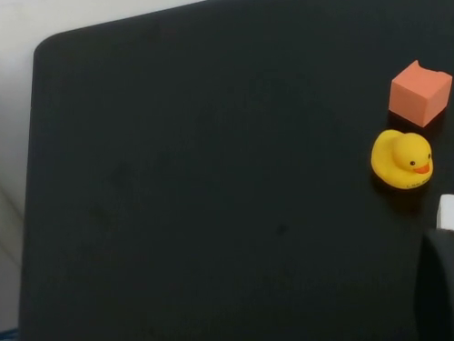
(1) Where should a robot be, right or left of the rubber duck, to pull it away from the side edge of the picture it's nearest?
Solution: Left
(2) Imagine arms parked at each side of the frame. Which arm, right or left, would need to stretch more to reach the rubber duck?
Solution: Left
